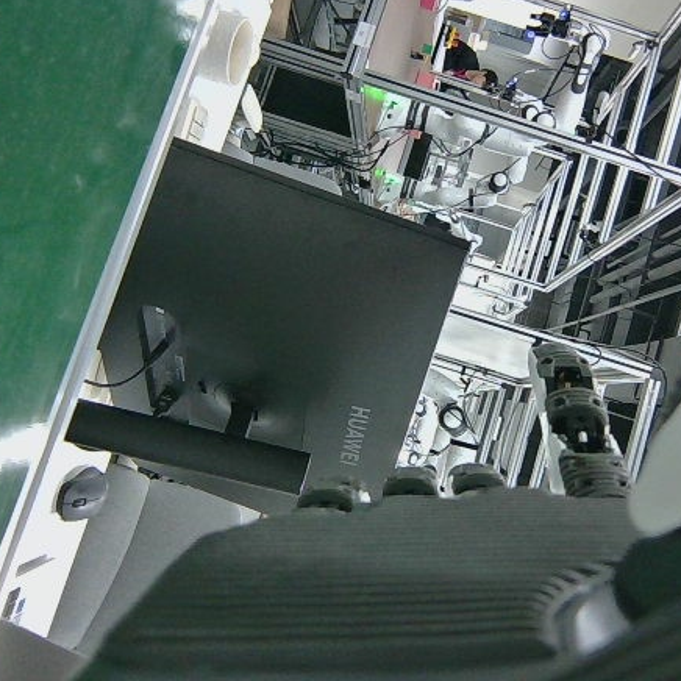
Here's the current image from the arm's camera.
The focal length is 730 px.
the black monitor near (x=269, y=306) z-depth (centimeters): 61
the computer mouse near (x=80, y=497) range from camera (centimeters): 99
